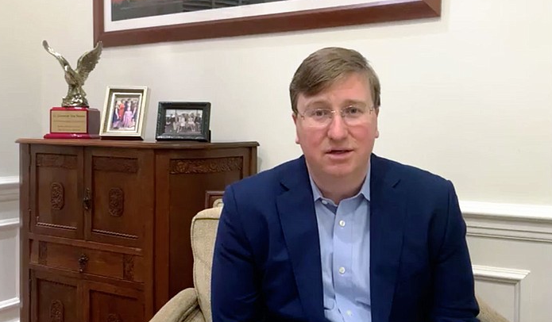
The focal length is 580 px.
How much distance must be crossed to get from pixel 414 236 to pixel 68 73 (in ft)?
5.54

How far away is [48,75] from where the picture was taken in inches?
117

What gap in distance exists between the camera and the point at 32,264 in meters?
2.34

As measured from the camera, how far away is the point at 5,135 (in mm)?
2876

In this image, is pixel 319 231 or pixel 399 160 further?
pixel 399 160

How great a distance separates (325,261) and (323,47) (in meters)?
1.02

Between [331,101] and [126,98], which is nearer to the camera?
[331,101]

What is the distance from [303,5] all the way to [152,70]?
80 centimetres

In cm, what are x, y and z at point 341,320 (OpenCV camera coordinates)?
(16, 39, 139)

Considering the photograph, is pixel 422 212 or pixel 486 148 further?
pixel 486 148

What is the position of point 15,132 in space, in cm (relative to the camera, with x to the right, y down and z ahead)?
(-132, -14, 292)

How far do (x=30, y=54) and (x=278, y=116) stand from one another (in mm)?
1467

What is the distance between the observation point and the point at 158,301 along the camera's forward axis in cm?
200

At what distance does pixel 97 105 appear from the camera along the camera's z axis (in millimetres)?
2782

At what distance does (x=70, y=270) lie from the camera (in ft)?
7.30

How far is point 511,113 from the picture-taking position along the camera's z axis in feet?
6.17

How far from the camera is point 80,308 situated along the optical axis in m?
2.20

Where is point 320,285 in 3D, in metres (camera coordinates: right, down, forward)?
(0.11, 0.30, 1.38)

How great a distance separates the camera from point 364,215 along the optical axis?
143cm

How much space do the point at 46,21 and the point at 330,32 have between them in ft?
5.19

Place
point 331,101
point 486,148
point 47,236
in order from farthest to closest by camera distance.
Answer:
point 47,236 → point 486,148 → point 331,101

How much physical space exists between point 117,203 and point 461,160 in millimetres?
1223

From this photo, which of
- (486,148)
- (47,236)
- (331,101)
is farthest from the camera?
(47,236)
